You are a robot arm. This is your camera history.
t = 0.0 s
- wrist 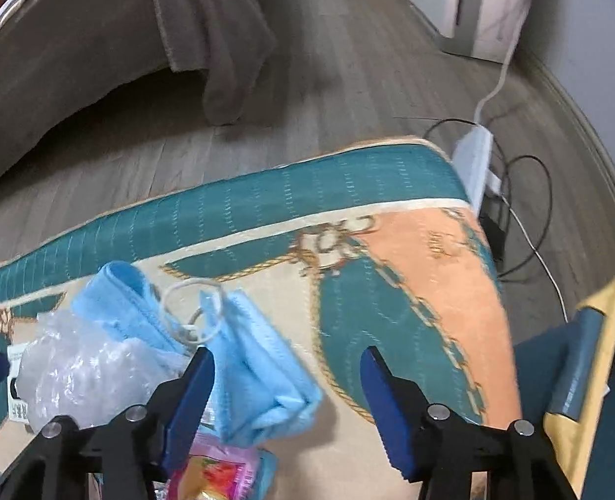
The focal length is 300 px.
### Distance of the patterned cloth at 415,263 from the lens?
16.8 centimeters

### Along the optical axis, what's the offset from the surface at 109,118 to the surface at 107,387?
-58.4 centimeters

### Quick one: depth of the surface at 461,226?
17.6 centimeters

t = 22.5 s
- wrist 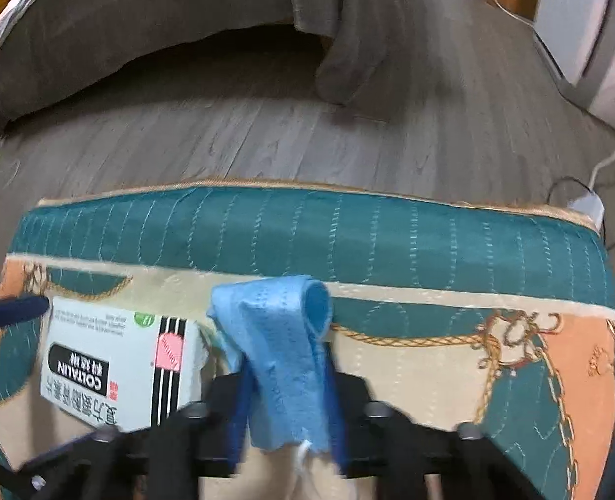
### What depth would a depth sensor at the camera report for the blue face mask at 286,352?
10.5 centimeters

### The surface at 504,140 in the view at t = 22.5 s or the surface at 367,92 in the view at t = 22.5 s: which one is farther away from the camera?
the surface at 367,92 in the view at t = 22.5 s

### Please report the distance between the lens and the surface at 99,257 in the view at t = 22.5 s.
16.8 centimeters

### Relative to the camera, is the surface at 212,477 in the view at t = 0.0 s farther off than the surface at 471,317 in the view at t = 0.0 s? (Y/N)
N

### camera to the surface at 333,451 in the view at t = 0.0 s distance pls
13.4 centimeters

